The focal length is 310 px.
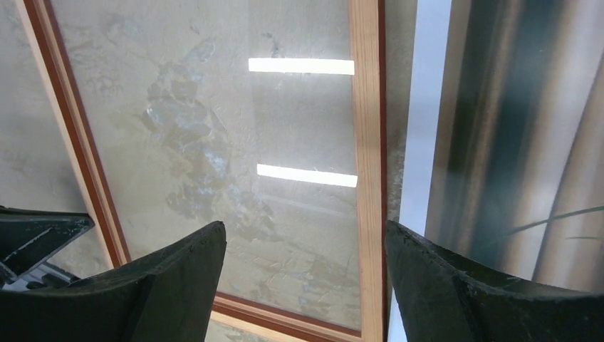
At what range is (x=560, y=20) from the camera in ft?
0.47

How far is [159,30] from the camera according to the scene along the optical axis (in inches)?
9.65

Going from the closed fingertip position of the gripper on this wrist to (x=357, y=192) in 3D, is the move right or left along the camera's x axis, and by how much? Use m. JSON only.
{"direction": "right", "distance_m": 0.037}

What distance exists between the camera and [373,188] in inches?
8.23

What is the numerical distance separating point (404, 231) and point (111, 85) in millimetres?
300

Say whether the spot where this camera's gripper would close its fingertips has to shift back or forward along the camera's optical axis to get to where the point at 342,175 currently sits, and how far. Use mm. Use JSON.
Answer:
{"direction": "forward", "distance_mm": 70}

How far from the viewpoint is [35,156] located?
1.305 feet

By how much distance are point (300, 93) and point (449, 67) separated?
0.307 ft

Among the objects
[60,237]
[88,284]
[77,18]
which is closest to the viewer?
[88,284]

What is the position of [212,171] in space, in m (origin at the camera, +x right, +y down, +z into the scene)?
(-0.083, -0.003, 0.271)

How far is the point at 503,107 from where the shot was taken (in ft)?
0.54

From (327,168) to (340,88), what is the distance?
56 mm

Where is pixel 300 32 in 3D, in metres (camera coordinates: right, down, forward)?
(-0.004, -0.092, 0.198)

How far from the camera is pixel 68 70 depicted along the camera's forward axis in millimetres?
305

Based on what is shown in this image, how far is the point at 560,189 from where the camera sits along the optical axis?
16.5 cm

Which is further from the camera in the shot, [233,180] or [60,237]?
[60,237]

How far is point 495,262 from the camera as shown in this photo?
191 mm

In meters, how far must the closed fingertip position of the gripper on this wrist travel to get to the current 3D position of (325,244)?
0.10

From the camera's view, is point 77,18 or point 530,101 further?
point 77,18

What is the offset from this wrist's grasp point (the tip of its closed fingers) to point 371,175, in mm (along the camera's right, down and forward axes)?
(44, -26, 59)

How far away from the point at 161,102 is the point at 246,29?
4.29 inches

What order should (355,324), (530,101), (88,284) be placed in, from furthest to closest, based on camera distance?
(355,324), (530,101), (88,284)

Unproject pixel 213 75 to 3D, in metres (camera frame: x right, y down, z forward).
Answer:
(-0.073, -0.077, 0.237)

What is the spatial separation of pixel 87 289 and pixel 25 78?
1.366 ft

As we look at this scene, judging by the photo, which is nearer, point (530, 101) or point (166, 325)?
point (166, 325)

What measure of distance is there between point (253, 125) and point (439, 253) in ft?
0.57

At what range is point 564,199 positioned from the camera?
6.51 inches
